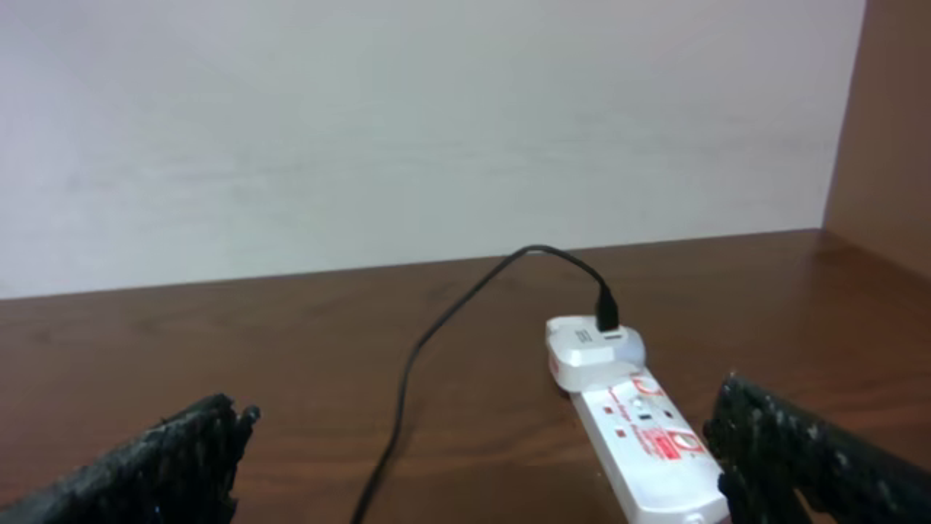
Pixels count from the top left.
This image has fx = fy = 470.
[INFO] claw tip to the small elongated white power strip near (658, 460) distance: 249 mm
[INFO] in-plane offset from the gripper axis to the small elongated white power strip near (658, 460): right: 122 mm, down: 163 mm
